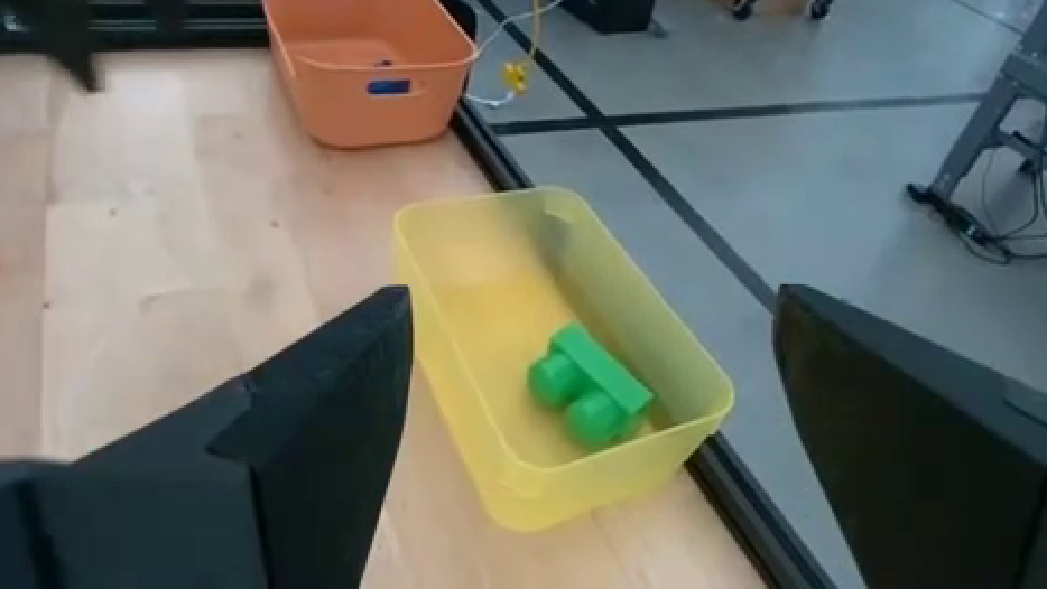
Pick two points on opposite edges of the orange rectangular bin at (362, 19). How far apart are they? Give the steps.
Physical size ≈ 15.2 cm
Edge pixels: (277, 58), (474, 46)
Size in pixels = √((474 − 277)² + (58 − 46)²) = 197 px
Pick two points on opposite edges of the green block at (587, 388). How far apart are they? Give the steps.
Physical size ≈ 4.0 cm
Edge pixels: (565, 413), (615, 359)
Size in pixels = √((615 − 565)² + (413 − 359)²) = 74 px
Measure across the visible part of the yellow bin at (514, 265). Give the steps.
Physical size ≈ 18.9 cm
Edge pixels: (493, 195), (631, 496)
Size in pixels = √((631 − 493)² + (496 − 195)²) = 331 px
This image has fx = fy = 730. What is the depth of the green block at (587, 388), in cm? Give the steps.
Distance from the camera = focal length × physical size ÷ size in pixels = 730 × 4.0 ÷ 74 = 39.5 cm
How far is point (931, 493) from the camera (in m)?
0.071
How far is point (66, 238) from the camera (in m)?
0.434
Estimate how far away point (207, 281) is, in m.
0.429
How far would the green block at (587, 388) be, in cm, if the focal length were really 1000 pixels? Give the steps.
Distance from the camera = focal length × physical size ÷ size in pixels = 1000 × 4.0 ÷ 74 = 54.1 cm
